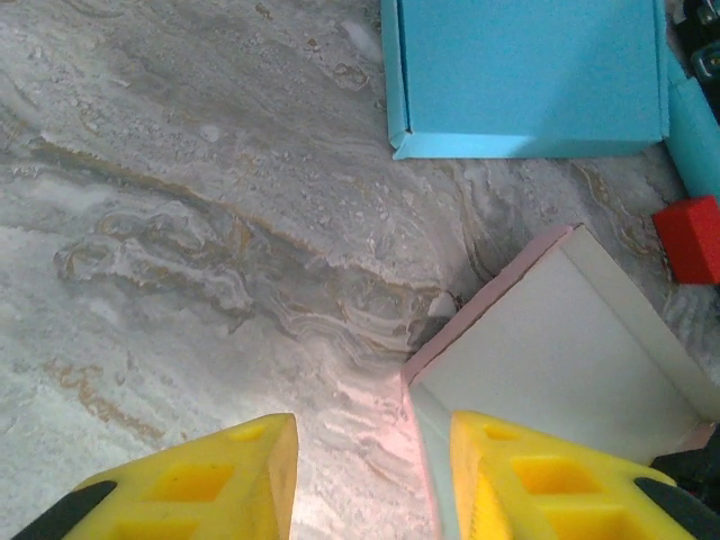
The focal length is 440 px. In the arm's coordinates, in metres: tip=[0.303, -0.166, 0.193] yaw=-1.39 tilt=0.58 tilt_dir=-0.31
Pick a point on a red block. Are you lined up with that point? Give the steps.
Red block: at (689, 225)
Going straight down, the gripper lands at: (284, 346)
Gap right in the picture ≈ 0.285 m
Gap up in the picture ≈ 0.078 m
Picture right, in the arm's axes = (cos(yaw), sin(yaw)) = (cos(-1.39), sin(-1.39)) = (0.180, -0.984)
Picture up, in the arm's axes = (-sin(yaw), cos(yaw)) = (0.984, 0.180)
Move = gap right × picture right + gap up × picture up = 0.285 × (0.180, -0.984) + 0.078 × (0.984, 0.180) = (0.128, -0.266) m
New position = tip + move = (0.303, -0.166) + (0.128, -0.266) = (0.431, -0.432) m
Length of the move = √(0.128² + (-0.266)²) = 0.295 m
Lined up (within 0.02 m)? 0.295 ≥ 0.02, so no
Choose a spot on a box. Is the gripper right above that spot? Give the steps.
Box: at (538, 78)
Going straight down, the gripper lands at: (284, 346)
Gap right in the picture ≈ 0.156 m
Gap up in the picture ≈ 0.168 m
Picture right, in the arm's axes = (cos(yaw), sin(yaw)) = (cos(-1.39), sin(-1.39)) = (0.180, -0.984)
Picture up, in the arm's axes = (-sin(yaw), cos(yaw)) = (0.984, 0.180)
Move = gap right × picture right + gap up × picture up = 0.156 × (0.180, -0.984) + 0.168 × (0.984, 0.180) = (0.193, -0.123) m
New position = tip + move = (0.303, -0.166) + (0.193, -0.123) = (0.496, -0.289) m
Length of the move = √(0.193² + (-0.123)²) = 0.229 m
Lined up (within 0.02 m)? 0.229 ≥ 0.02, so no
